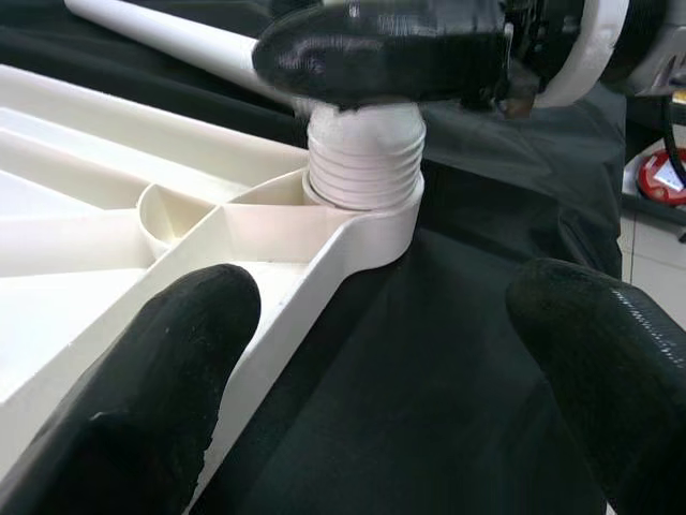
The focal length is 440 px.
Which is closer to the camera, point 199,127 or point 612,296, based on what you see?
point 612,296

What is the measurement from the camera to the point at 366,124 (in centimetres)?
15.8

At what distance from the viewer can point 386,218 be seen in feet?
0.612

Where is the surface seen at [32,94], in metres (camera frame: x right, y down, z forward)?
(-0.180, -0.092, 0.249)

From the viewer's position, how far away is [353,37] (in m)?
0.114

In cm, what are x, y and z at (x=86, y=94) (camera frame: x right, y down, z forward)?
(-14.2, -8.7, 23.7)

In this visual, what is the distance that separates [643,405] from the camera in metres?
0.062

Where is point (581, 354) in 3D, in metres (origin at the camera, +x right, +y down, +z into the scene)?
(0.041, 0.017, 0.075)

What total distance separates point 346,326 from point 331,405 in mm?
35

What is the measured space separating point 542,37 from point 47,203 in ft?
0.754

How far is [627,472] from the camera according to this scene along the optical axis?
2.51 inches

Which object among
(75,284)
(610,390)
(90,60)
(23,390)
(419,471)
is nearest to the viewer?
(610,390)

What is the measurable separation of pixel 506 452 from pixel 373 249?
3.76 inches

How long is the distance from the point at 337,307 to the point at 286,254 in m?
0.034

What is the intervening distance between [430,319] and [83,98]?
0.223m

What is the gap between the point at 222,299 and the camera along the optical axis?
0.083 m

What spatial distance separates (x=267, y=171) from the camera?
222 millimetres

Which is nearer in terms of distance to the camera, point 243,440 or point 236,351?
point 236,351

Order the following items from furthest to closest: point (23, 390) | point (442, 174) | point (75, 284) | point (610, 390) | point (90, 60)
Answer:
point (90, 60) > point (442, 174) > point (75, 284) > point (23, 390) > point (610, 390)

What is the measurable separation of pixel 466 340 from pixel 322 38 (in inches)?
4.76

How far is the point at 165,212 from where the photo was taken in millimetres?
200

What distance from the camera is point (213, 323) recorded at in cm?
7.7

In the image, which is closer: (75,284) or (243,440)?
(243,440)
